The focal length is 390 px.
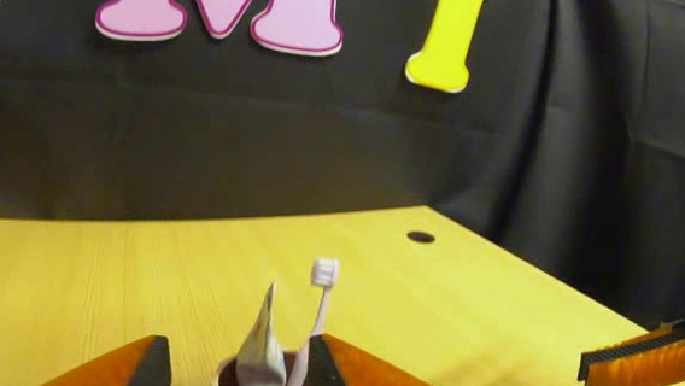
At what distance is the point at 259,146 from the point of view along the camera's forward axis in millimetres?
556

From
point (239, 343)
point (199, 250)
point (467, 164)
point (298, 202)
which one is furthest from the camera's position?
point (467, 164)

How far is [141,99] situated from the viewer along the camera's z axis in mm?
431

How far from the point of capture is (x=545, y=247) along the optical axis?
898mm

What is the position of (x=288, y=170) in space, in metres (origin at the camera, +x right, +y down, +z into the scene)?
(-0.084, -0.040, 0.606)

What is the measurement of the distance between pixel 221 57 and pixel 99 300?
37.9 centimetres

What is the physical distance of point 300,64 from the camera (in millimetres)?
527

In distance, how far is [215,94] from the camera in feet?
1.576

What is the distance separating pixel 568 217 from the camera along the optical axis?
856 mm

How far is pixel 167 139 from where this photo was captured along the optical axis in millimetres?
476

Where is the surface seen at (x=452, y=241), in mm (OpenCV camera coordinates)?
(209, 103, 698)

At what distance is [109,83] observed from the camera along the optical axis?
0.398m

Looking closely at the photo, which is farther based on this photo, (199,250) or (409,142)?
(409,142)

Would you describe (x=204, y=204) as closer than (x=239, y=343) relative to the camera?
No

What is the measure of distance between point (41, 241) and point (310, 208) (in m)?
0.443

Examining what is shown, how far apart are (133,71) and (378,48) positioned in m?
0.373

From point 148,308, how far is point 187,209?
22.2 centimetres

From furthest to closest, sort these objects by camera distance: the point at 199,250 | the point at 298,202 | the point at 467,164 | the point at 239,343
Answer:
the point at 467,164
the point at 298,202
the point at 199,250
the point at 239,343

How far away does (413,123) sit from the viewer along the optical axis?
0.687 meters

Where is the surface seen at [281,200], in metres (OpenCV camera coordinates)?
(-0.100, 0.015, 0.635)

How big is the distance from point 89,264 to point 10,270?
10.9 centimetres

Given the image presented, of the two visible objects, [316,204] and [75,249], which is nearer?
[75,249]

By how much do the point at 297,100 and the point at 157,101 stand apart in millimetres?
204
